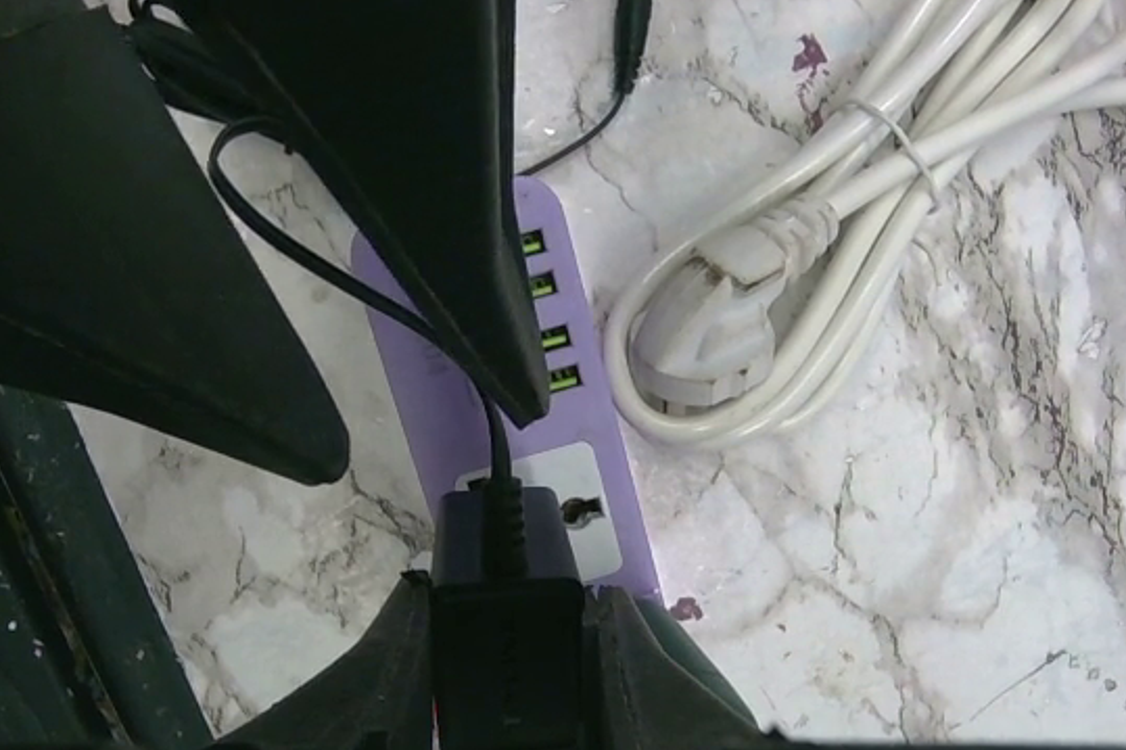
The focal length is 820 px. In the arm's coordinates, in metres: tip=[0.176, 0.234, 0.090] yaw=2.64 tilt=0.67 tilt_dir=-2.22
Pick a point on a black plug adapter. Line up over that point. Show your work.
Black plug adapter: pixel (506, 636)
Going straight down, the gripper lands at: (534, 591)
Offset right in the image ≈ -0.005 m
Offset up in the image ≈ -0.003 m
Image right, in the arm's axes = (cos(yaw), sin(yaw)) = (cos(2.64), sin(2.64)) = (-0.877, 0.481)
Image up, in the arm's axes = (-sin(yaw), cos(yaw)) = (-0.481, -0.877)
Move = offset right · image right + offset up · image up = -0.005 · (-0.877, 0.481) + (-0.003) · (-0.481, -0.877) = (0.006, 0.000) m
Target = tip + move = (0.176, 0.234) + (0.006, 0.000) = (0.182, 0.234) m
Distance to move = √(0.006² + 0.000²) = 0.006 m
Lined up already (within 0.02 m)? 0.006 < 0.02, so yes
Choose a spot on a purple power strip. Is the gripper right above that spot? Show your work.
Purple power strip: pixel (571, 452)
Going straight down, the gripper lands at: (534, 591)
Offset right in the image ≈ 0.013 m
Offset up in the image ≈ 0.018 m
Image right, in the arm's axes = (cos(yaw), sin(yaw)) = (cos(2.64), sin(2.64)) = (-0.877, 0.481)
Image up, in the arm's axes = (-sin(yaw), cos(yaw)) = (-0.481, -0.877)
Move = offset right · image right + offset up · image up = 0.013 · (-0.877, 0.481) + 0.018 · (-0.481, -0.877) = (-0.020, -0.010) m
Target = tip + move = (0.176, 0.234) + (-0.020, -0.010) = (0.156, 0.224) m
Distance to move = √((-0.020)² + (-0.010)²) = 0.022 m
Lined up (within 0.02 m)? 0.022 ≥ 0.02, so no
